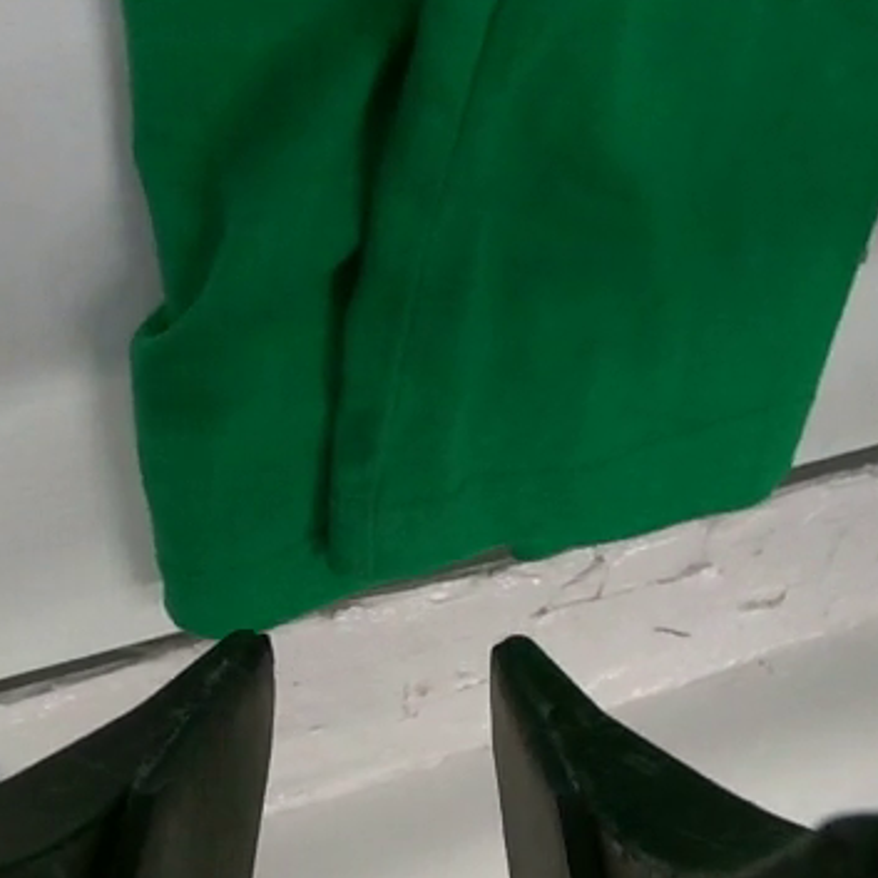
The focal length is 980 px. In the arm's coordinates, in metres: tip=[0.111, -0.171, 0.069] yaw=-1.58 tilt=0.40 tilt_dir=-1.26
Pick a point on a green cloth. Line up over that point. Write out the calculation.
Green cloth: at (516, 197)
Spot straight below the gripper: (281, 434)
Gap right in the picture ≈ 0.046 m
Gap up in the picture ≈ 0.040 m
Picture right, in the arm's axes = (cos(yaw), sin(yaw)) = (cos(-1.58), sin(-1.58)) = (-0.009, -1.000)
Picture up, in the arm's axes = (-sin(yaw), cos(yaw)) = (1.000, -0.009)
Move = gap right × picture right + gap up × picture up = 0.046 × (-0.009, -1.000) + 0.040 × (1.000, -0.009) = (0.040, -0.046) m
Goal = tip + move = (0.111, -0.171) + (0.040, -0.046) = (0.151, -0.217) m
Length of the move = √(0.040² + (-0.046)²) = 0.061 m
Lined up before moving (within 0.02 m)? 0.061 ≥ 0.02, so no
